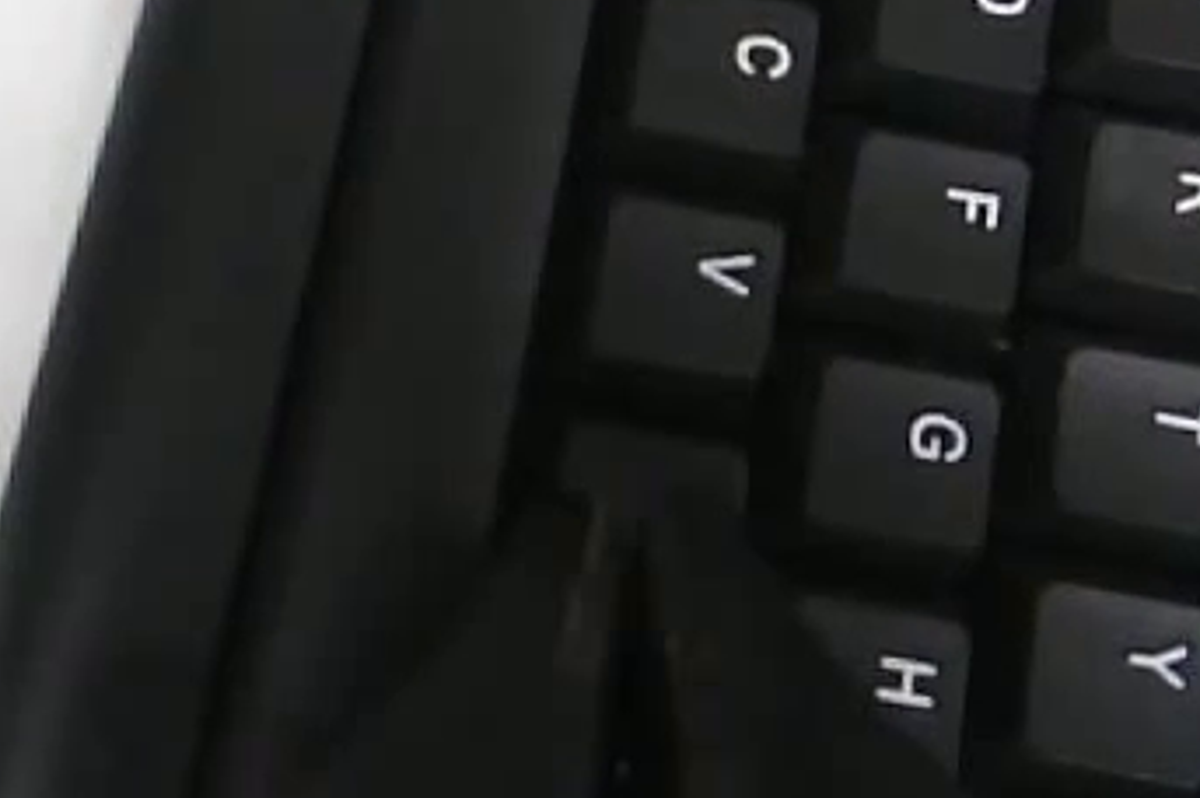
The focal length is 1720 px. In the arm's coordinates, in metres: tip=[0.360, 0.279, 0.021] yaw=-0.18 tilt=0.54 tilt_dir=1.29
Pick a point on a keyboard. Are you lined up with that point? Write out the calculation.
Keyboard: pixel (946, 12)
Where the gripper would land: (616, 695)
Offset right in the image: about 0.026 m
Offset up in the image: about 0.056 m
Image right, in the arm's axes = (cos(yaw), sin(yaw)) = (cos(-0.18), sin(-0.18)) = (0.984, -0.179)
Image up, in the arm's axes = (-sin(yaw), cos(yaw)) = (0.179, 0.984)
Move = offset right * image right + offset up * image up = 0.026 * (0.984, -0.179) + 0.056 * (0.179, 0.984) = (0.036, 0.050) m
Target = tip + move = (0.360, 0.279) + (0.036, 0.050) = (0.396, 0.329) m
Length of the move = sqrt(0.036^2 + 0.050^2) = 0.062 m
Lined up (within 0.02 m)? 0.062 >= 0.02, so no
